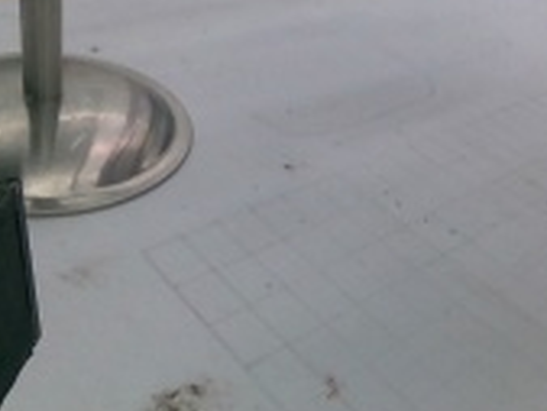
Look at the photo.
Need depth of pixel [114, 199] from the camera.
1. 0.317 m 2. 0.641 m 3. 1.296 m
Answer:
1
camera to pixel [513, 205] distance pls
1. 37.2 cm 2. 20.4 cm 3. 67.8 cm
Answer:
1
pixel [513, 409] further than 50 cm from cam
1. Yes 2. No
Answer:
2
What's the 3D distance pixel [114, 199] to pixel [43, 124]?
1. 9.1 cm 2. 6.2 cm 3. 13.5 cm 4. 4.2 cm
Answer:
2
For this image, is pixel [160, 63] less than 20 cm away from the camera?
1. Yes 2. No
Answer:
2
